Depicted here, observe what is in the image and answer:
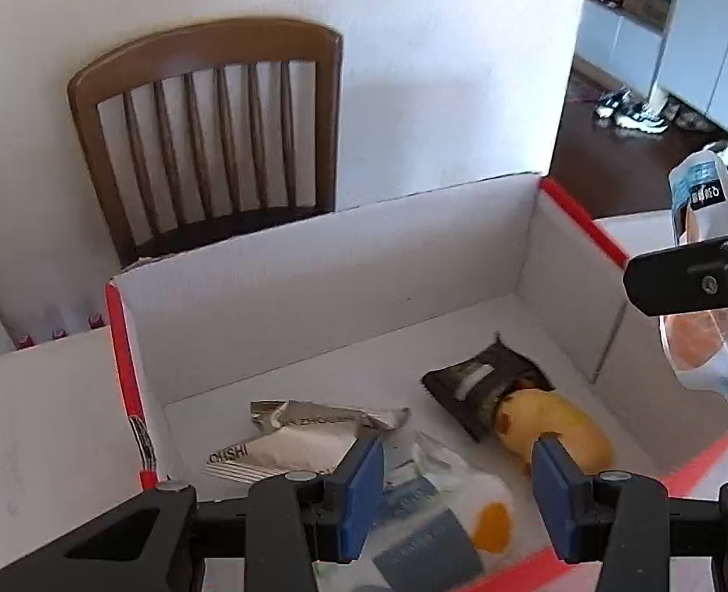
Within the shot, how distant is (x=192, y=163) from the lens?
3.273ft

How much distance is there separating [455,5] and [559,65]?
1.017 feet

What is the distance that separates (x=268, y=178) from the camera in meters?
1.057

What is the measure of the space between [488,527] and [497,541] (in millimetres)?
10

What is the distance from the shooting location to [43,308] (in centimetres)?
108.3

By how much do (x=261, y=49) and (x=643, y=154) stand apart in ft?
6.182

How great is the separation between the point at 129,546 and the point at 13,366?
383 mm

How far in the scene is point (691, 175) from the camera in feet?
0.601

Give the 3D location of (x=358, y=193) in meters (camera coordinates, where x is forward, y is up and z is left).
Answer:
(1.214, 0.214, 0.015)

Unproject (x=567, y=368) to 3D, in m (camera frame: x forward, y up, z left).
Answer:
(0.388, -0.051, -0.140)

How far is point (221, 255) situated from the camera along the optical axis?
0.314 meters

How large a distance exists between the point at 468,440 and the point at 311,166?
79.7 cm

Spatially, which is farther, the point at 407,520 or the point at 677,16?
the point at 677,16

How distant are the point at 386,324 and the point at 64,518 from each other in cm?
25.1

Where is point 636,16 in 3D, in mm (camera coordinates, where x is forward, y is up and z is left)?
(2270, 1309, -1206)

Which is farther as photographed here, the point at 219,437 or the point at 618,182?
the point at 618,182

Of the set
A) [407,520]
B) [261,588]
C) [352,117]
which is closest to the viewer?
[261,588]

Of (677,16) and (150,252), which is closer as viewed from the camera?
(150,252)

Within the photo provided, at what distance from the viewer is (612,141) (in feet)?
7.463

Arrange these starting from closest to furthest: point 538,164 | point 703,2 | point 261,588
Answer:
point 261,588
point 538,164
point 703,2

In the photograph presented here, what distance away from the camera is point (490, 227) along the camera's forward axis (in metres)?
0.380

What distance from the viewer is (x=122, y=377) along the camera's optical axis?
25.1 centimetres

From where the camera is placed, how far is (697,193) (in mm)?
182
